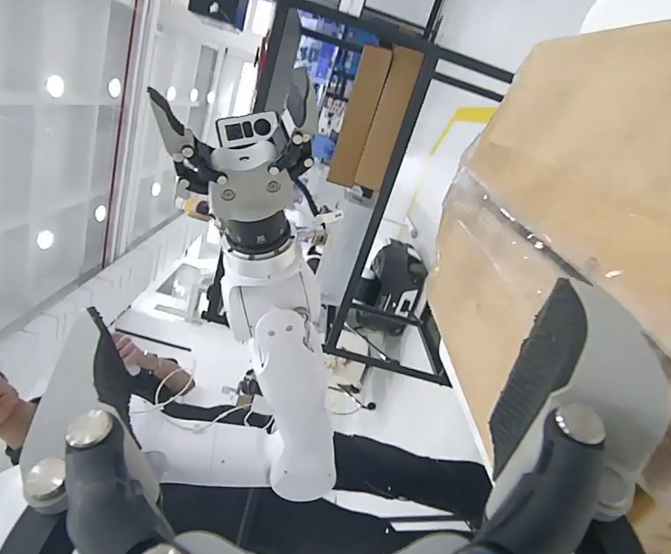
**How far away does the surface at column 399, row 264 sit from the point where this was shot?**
roughly 2133 mm

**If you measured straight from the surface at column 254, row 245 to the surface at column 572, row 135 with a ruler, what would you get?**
roughly 267 mm

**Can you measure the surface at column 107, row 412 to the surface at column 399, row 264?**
roughly 2083 mm

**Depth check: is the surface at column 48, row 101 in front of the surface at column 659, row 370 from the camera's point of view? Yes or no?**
no

